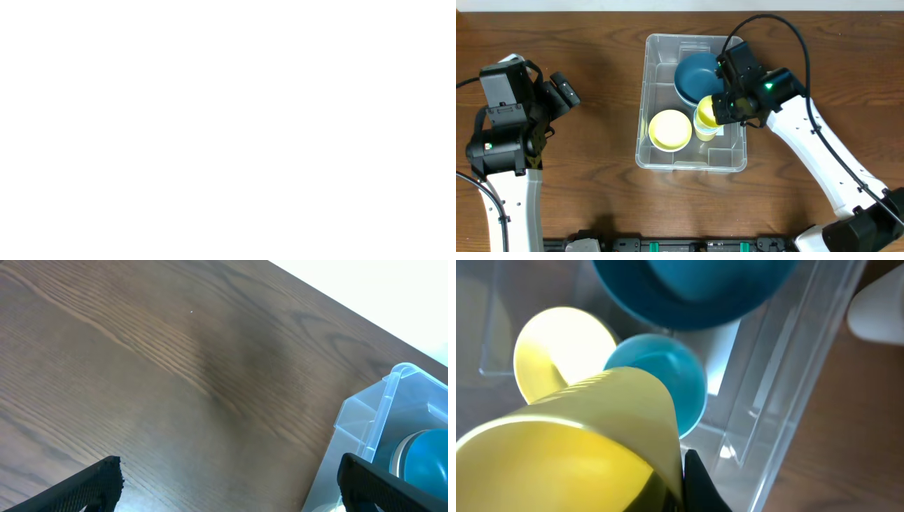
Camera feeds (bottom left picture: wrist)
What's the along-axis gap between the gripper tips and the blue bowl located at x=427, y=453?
approx. 0.187 m
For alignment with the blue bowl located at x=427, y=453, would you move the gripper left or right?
right
